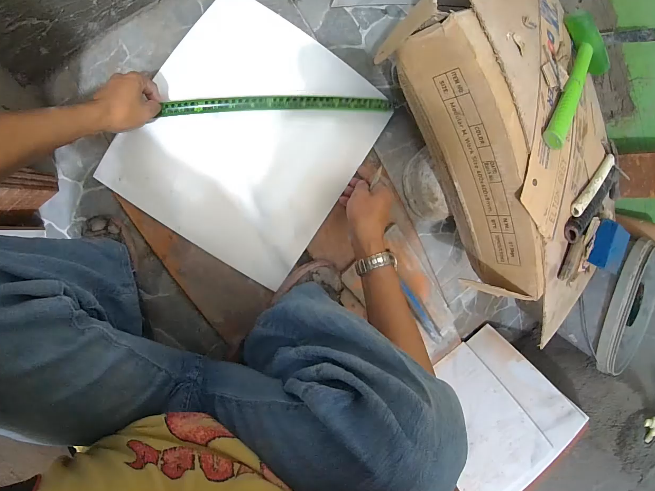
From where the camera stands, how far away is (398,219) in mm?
617

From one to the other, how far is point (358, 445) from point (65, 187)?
573 mm

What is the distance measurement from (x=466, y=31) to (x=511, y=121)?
0.12 meters

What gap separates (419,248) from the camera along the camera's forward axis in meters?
0.65

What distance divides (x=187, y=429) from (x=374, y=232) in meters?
0.34

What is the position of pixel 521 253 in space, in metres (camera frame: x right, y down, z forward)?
(0.284, 0.017, 0.412)

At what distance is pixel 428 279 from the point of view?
2.182ft

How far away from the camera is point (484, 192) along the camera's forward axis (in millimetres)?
407

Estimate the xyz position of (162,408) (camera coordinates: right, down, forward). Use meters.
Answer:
(-0.195, 0.211, 0.333)

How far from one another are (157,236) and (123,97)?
258mm

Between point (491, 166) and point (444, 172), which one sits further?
point (444, 172)

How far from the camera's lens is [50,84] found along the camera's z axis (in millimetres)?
354

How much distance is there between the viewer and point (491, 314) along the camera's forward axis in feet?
2.57

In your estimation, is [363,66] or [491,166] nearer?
[491,166]

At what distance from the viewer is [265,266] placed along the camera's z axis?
560 mm

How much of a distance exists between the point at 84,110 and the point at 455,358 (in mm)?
850

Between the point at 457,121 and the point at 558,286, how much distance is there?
1.054 ft

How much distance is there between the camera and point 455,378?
0.68m

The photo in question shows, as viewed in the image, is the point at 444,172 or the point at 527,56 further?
the point at 444,172

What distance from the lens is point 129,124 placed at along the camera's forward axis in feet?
1.03

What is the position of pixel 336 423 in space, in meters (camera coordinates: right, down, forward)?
(0.011, 0.120, 0.198)

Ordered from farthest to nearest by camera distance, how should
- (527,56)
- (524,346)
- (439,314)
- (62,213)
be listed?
(524,346), (439,314), (62,213), (527,56)

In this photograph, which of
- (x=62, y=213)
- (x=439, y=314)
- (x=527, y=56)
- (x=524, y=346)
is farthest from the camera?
(x=524, y=346)
